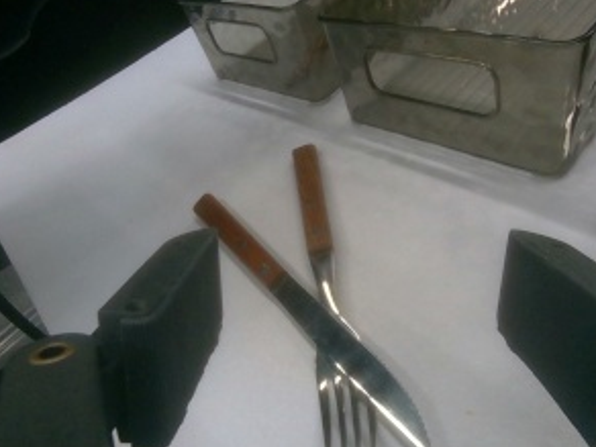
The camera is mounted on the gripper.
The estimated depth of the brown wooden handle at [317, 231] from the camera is 23.5 cm.
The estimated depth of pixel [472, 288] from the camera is 19.8 cm.
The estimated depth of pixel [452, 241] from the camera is 21.9 cm.
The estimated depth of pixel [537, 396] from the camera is 15.9 cm.
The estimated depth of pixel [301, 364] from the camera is 20.1 cm.
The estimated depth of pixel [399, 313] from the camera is 20.2 cm.
